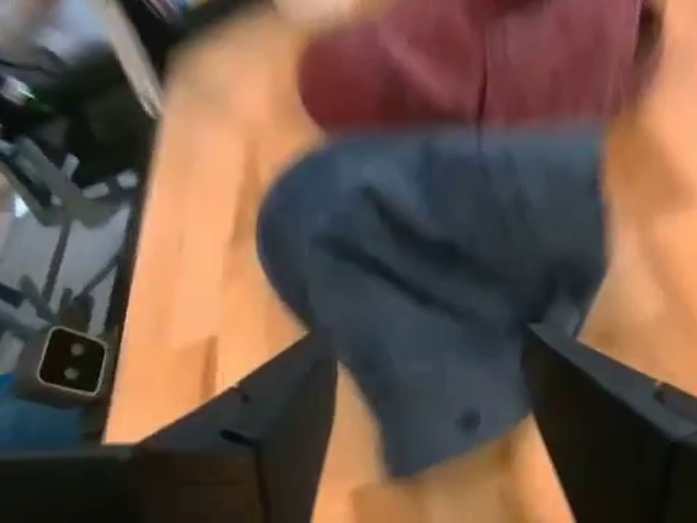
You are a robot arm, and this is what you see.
Question: camera to pixel (201, 485) distance pls
Answer: Estimated at 1.8 inches.

Question: camera to pixel (575, 294) distance pls
Answer: Estimated at 8.1 inches.

Question: camera to pixel (571, 55) distance pls
Answer: Estimated at 9.8 inches.

Question: camera to pixel (74, 392) distance pls
Answer: Estimated at 13.6 inches.

Question: camera to pixel (513, 333) distance pls
Answer: Estimated at 8.3 inches.

